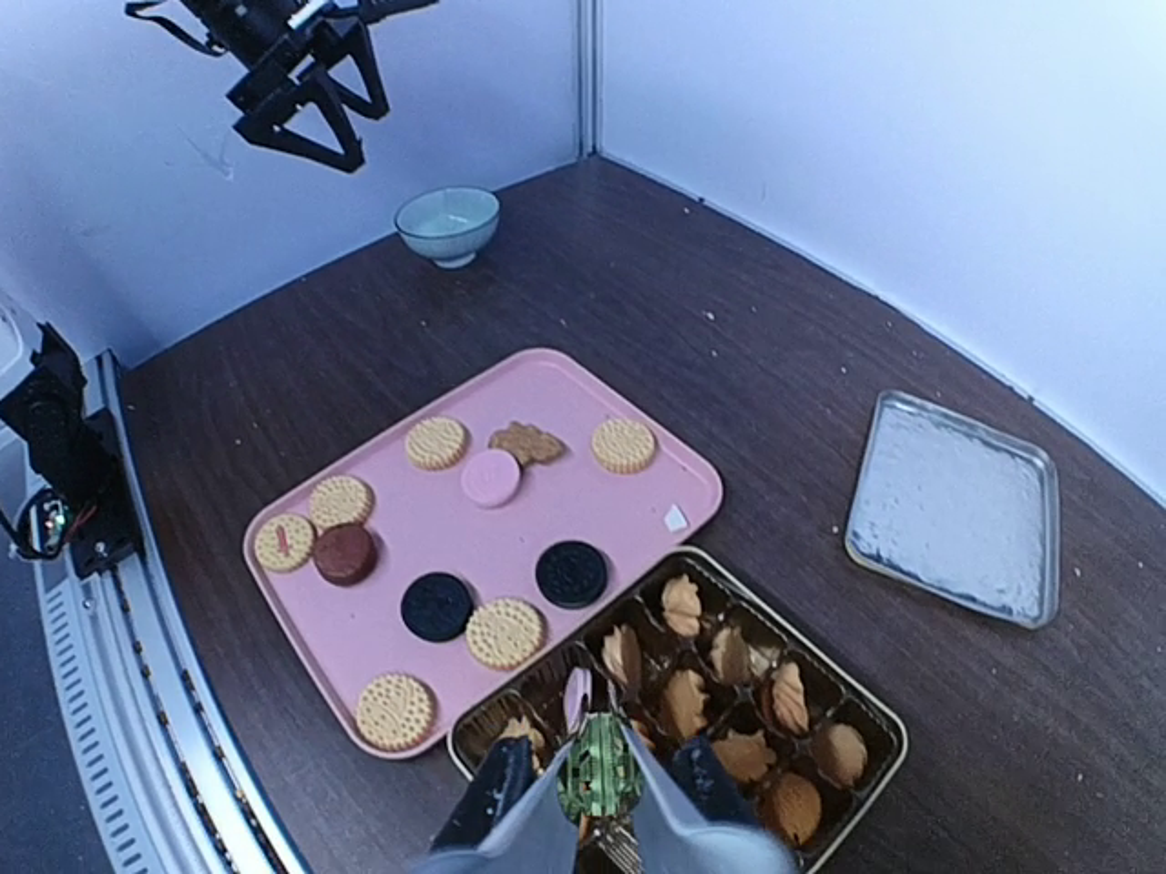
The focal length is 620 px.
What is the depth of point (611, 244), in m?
0.67
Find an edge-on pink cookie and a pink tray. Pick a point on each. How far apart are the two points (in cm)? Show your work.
Edge-on pink cookie: pixel (492, 474), depth ~ 44.0 cm
Pink tray: pixel (350, 636), depth ~ 36.6 cm
Difference across the image ~ 13.3 cm
Depth difference = 44.0 - 36.6 = 7.4 cm
Straight-line distance = sqrt(difference across the image**2 + depth difference**2) = sqrt(13.3**2 + 7.4**2) = 15.2 cm
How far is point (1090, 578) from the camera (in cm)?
38.2
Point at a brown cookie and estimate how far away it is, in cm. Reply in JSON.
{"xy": [532, 447], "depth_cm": 45.7}
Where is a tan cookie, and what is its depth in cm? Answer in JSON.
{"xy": [285, 538], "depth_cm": 40.5}
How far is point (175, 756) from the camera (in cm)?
30.4
